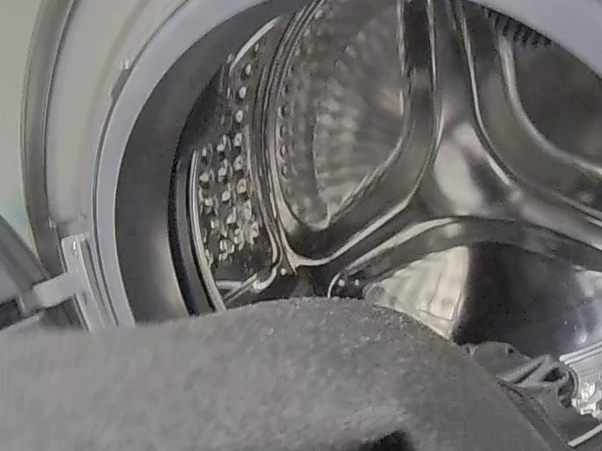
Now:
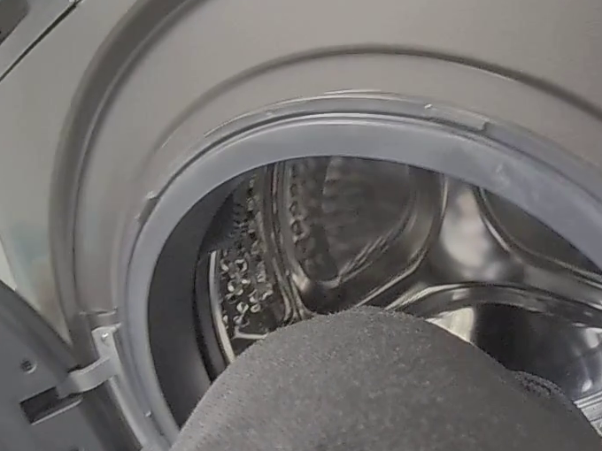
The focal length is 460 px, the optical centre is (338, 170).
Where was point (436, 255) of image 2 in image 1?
[428, 192]
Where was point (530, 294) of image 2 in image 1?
[528, 230]
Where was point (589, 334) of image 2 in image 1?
[586, 280]
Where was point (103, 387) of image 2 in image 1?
[68, 303]
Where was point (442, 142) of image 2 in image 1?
out of view
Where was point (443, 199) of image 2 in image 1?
[438, 128]
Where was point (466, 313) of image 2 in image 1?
[461, 254]
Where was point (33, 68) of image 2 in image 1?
out of view
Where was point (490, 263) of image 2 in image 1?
[485, 202]
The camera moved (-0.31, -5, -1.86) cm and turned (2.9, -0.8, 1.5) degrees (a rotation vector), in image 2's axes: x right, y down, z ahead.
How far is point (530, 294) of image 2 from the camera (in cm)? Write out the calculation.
Same point in image 1: (528, 230)
Lens distortion: too large to triangulate
Estimated depth: about 43.7 cm
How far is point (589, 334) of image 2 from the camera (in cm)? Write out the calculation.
Same point in image 1: (586, 280)
Lens distortion: too large to triangulate
Estimated depth: about 43.3 cm
